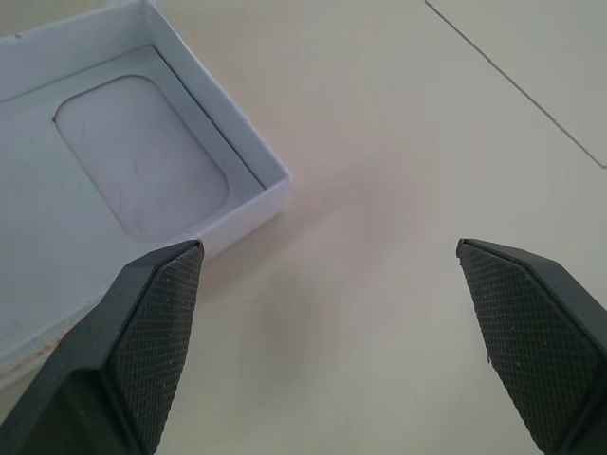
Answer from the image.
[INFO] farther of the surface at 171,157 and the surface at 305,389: the surface at 171,157
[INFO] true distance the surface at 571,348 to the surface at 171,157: 16.2 centimetres
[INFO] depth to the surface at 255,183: 17.2 centimetres
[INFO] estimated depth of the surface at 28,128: 16.7 centimetres
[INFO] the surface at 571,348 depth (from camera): 6.1 centimetres
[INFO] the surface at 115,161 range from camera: 16.8 centimetres
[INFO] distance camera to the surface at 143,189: 16.5 centimetres
